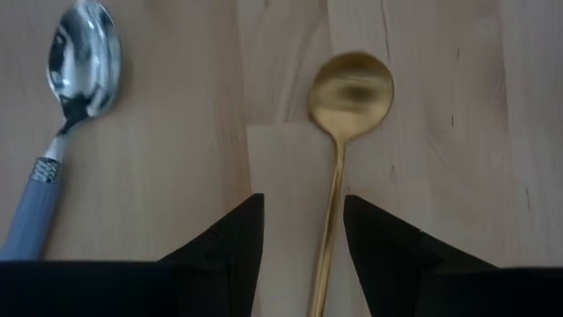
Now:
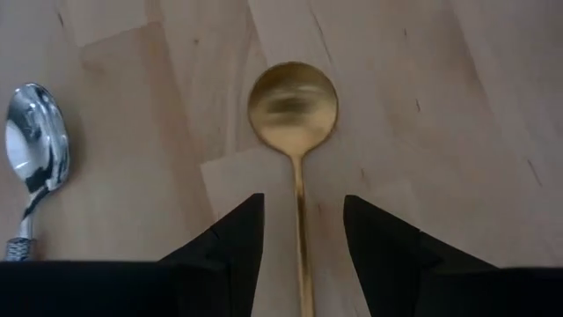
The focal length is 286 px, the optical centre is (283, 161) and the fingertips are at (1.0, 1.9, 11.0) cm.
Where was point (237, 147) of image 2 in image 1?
[286, 118]
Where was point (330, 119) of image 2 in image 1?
[381, 113]
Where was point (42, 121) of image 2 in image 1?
[96, 42]
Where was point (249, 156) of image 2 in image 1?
[296, 129]
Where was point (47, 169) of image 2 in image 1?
[90, 93]
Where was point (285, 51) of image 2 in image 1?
[351, 39]
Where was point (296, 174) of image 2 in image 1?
[338, 157]
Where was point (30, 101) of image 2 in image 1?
[88, 18]
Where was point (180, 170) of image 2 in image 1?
[226, 128]
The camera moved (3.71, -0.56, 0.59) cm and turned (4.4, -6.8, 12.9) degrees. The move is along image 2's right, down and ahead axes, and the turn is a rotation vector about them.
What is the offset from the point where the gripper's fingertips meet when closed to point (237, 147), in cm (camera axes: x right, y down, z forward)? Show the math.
In image 1: (286, 118)
Lens distortion: small
With the camera's turn undone = (286, 118) rotated by (-4.4, 6.8, -12.9) degrees = (312, 136)
Parallax in x = 312 − 237 = 75 px
Pixels from centre = 312 − 283 = 29 px
Depth = (focal length × move right − pixels from centre × move ahead) ÷ parallax = (286 × 3.71 − 29 × 0.59) ÷ 75 = (1061.06 − 17.11) ÷ 75 = 1043.95 ÷ 75 = 13.9 cm
Right of the camera = (x − centre x) × depth ÷ focal length = (237 − 283) × 13.9 ÷ 286 = -2.2 cm
Down from the camera = (y − centre y) × depth ÷ focal length = (147 − 161) × 13.9 ÷ 286 = -0.7 cm
Offset = (right, down, depth) − fingertips = (-2.2, -0.7, 13.9) − (1.0, 1.9, 11.0) = (-3.2, -2.6, 2.9) cm
If I closed now, would that point be between the fingertips? no
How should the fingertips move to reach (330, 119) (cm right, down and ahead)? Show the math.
In image 1: (381, 113)
Lens distortion: small
With the camera's turn undone = (381, 113) rotated by (-4.4, 6.8, -12.9) degrees = (407, 108)
Parallax in x = 407 − 330 = 77 px
Pixels from centre = 407 − 283 = 124 px
Depth = (focal length × move right − pixels from centre × move ahead) ÷ parallax = (286 × 3.71 − 124 × 0.59) ÷ 77 = (1061.06 − 73.16) ÷ 77 = 987.9 ÷ 77 = 12.8 cm
Right of the camera = (x − centre x) × depth ÷ focal length = (330 − 283) × 12.8 ÷ 286 = 2.1 cm
Down from the camera = (y − centre y) × depth ÷ focal length = (119 − 161) × 12.8 ÷ 286 = -1.9 cm
Offset = (right, down, depth) − fingertips = (2.1, -1.9, 12.8) − (1.0, 1.9, 11.0) = (1.1, -3.8, 1.8) cm
If I closed now, would that point be between the fingertips? no
